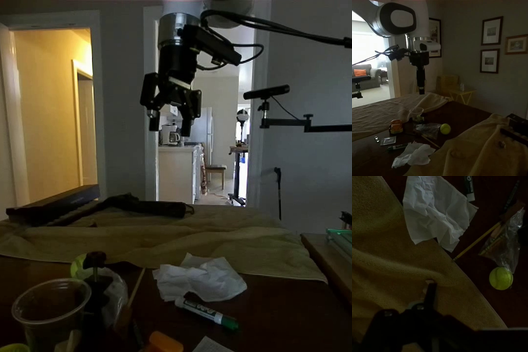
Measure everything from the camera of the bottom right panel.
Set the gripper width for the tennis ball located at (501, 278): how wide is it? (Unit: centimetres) Best guess: 6.2 cm.
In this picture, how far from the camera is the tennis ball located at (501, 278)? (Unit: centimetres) 46.5 cm, roughly.
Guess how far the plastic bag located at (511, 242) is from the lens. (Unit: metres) The camera is 0.431 m from the plastic bag located at (511, 242).
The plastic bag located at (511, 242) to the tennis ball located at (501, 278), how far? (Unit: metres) 0.097 m or so.
